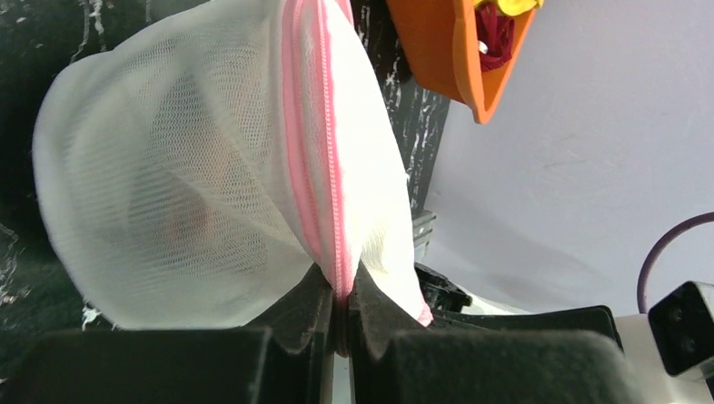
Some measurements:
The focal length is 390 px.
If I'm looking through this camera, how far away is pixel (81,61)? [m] 0.186 meters.
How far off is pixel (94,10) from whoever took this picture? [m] Roughly 0.192 meters.
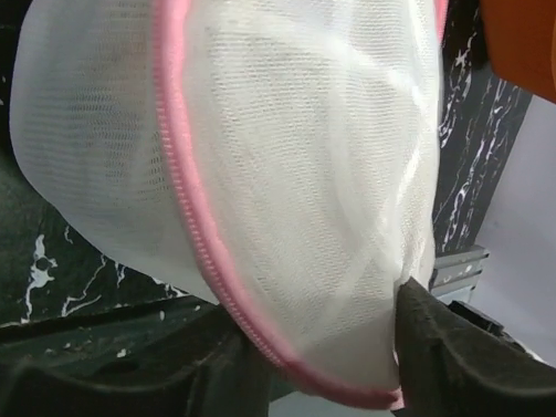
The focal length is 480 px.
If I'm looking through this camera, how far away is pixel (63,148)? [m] 0.157 meters.
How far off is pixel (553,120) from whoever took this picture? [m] Roughly 0.641 meters.
